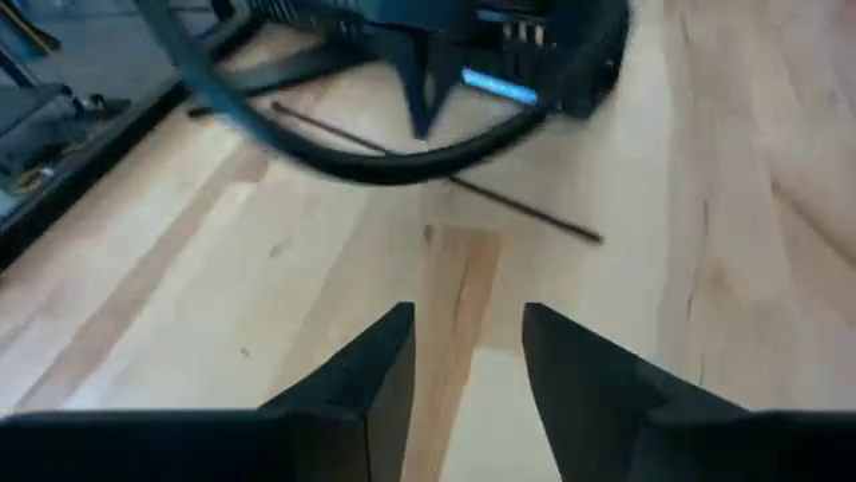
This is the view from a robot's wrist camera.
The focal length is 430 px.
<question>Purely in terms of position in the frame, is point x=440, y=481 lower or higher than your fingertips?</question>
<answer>Lower</answer>
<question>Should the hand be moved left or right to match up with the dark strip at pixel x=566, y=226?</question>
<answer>Right</answer>
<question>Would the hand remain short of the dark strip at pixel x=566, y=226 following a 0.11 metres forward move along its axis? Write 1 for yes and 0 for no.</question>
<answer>1</answer>
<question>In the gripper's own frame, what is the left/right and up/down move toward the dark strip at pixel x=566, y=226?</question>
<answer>Right by 0.072 metres, then down by 0.025 metres</answer>
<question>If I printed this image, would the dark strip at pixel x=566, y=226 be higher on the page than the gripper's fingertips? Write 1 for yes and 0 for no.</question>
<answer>1</answer>
